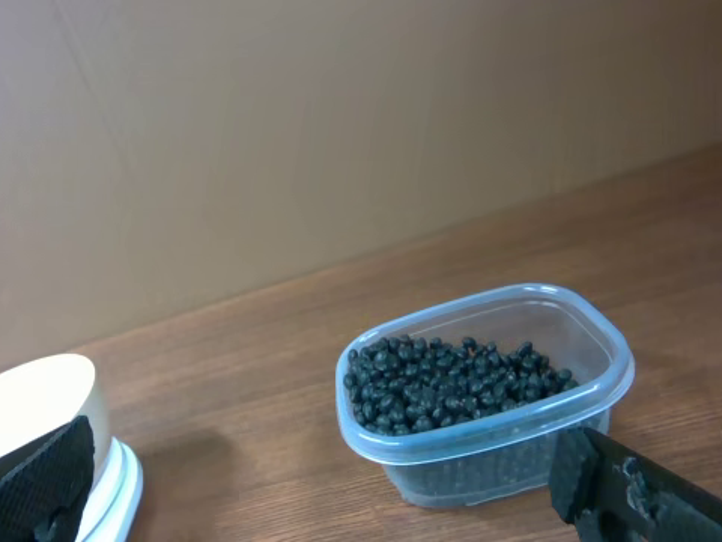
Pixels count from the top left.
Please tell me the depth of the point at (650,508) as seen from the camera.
roughly 73 millimeters

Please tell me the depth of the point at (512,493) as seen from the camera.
roughly 279 millimeters

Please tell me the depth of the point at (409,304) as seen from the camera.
roughly 502 millimeters

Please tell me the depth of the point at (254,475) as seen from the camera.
roughly 357 millimeters

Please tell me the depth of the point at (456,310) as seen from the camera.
roughly 338 millimeters

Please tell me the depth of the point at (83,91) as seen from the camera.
roughly 518 millimeters

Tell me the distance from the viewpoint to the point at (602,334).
roughly 277 millimeters

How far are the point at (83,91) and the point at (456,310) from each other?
roughly 471 millimeters

